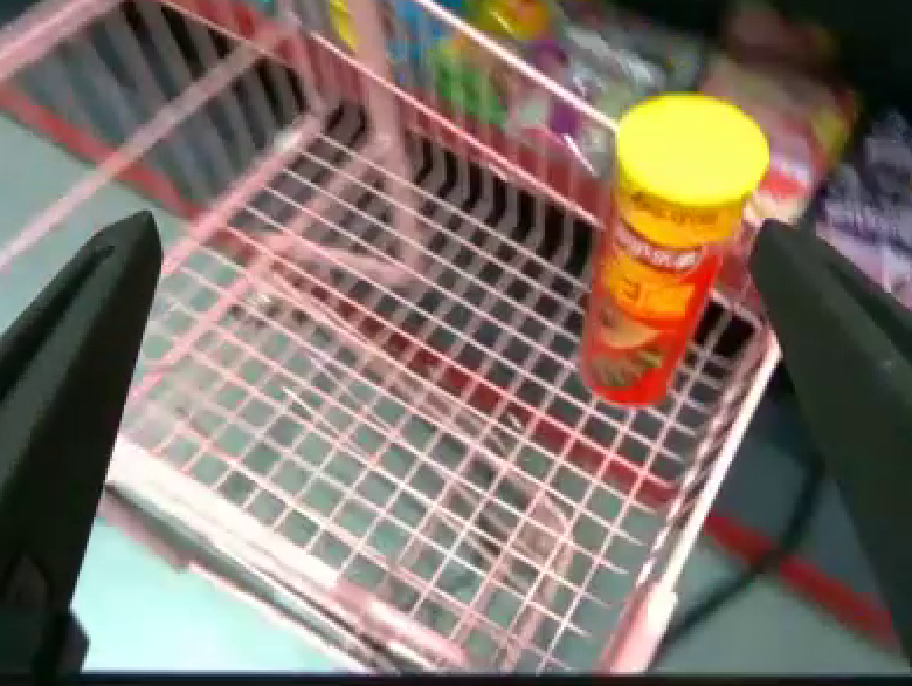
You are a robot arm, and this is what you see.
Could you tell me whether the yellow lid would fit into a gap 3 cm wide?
no
